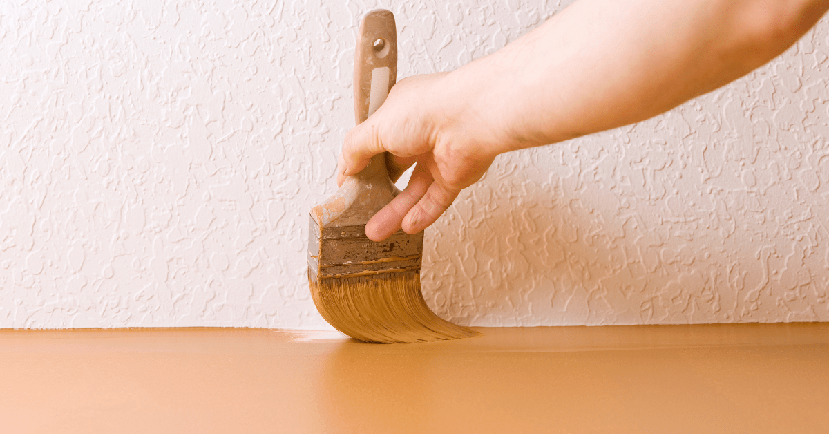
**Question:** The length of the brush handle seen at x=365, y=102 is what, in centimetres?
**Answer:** 15.3 cm.

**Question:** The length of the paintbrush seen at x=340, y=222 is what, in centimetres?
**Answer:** 23.0 cm.

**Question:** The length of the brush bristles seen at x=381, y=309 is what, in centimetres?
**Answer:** 12.6 cm.

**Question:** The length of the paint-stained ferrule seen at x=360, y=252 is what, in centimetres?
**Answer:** 8.0 cm.

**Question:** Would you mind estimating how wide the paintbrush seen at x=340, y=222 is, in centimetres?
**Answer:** 7.8 cm.

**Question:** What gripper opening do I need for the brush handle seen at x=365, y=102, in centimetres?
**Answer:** 2.9 cm.

